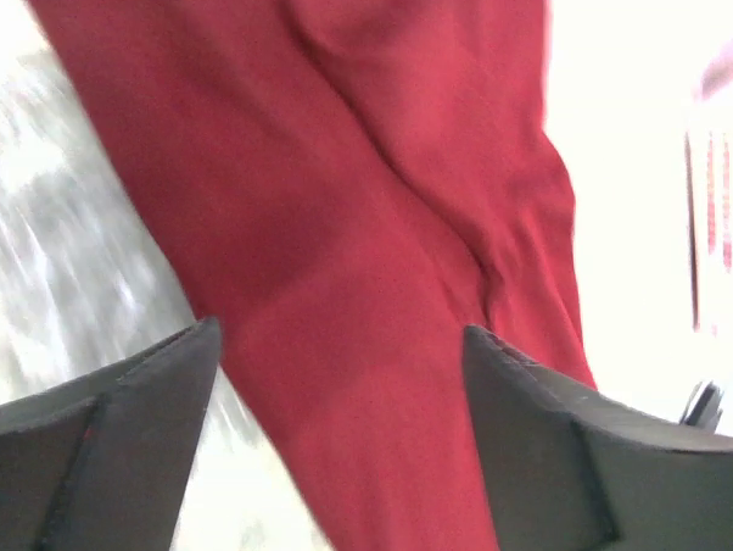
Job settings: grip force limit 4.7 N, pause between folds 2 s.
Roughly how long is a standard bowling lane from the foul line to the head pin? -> About 18 metres (60 feet)
Distance between the red cloth at (370, 250) and the spot at (208, 307) please
No need to be exact. Tell me briefly. -> roughly 8 centimeters
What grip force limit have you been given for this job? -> 4.7 N
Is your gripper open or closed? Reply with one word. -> Open
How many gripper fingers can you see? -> I can see two gripper fingers.
Which sits closer to the camera, the spot at (208, 307) or the red cloth at (370, 250), in this frame? Tell me briefly. -> The spot at (208, 307) is the nearer one.
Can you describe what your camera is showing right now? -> A piece of dark red fabric with a few folds runs diagonally through the middle of the view, over a pale surface. Two dark gripper fingers reach in from the bottom corners. On the left is a blurry, mottled grey and white area, and a few indistinct pink and dark shapes sit at the right edge.
